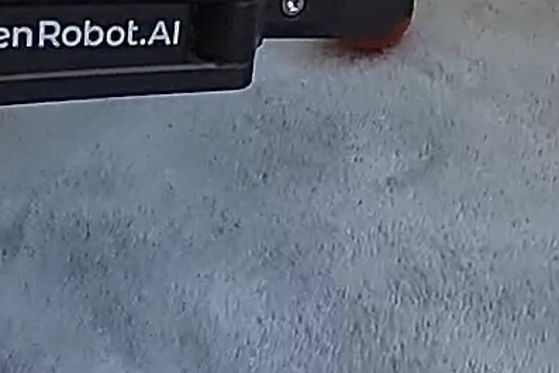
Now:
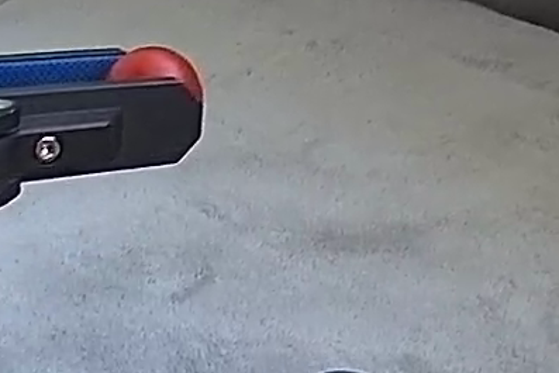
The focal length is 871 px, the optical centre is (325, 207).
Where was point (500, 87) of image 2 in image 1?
out of view
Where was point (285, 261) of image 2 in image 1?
[541, 141]
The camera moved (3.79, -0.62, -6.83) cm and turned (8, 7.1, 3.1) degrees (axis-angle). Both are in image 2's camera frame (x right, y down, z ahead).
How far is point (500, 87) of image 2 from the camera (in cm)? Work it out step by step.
Same point in image 1: out of view, so can't triangulate
Estimated depth ≈ 31.4 cm
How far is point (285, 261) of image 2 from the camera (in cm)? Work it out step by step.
Same point in image 1: (541, 141)
Lens distortion: small
Without the rotation = (541, 141) rotated by (-8, -7.1, -3.1) degrees = (428, 255)
Disparity in x = 428 − 285 = 143 px
Pixels from centre = 428 − 325 = 103 px
Depth = (focal length × move right − pixels from centre × move ahead) ÷ disparity = (871 × 3.79 − 103 × (-6.83)) ÷ 143 = (3301.09 − (-703.49)) ÷ 143 = 4004.58 ÷ 143 = 28.0 cm
